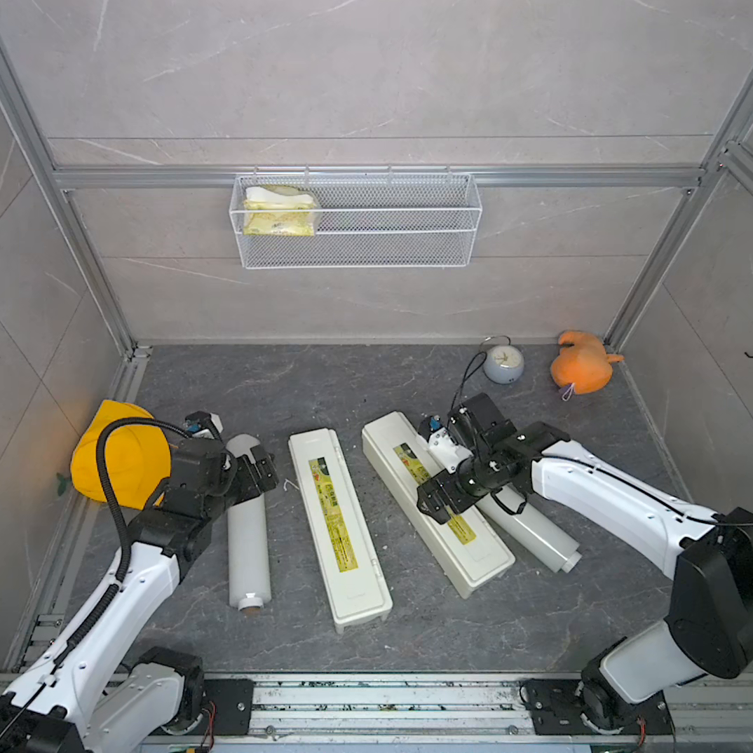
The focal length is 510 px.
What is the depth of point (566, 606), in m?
0.85
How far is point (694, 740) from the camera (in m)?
0.72
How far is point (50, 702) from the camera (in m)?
0.41
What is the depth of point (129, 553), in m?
0.55
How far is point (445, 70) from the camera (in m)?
0.81
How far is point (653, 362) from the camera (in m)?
1.14
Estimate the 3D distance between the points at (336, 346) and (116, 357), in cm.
54.5
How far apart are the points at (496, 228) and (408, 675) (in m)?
0.84
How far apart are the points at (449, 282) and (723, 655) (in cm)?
84.0
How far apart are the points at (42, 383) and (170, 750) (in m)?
0.65
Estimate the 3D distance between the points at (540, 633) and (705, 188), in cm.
84.4
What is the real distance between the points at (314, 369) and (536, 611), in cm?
66.2
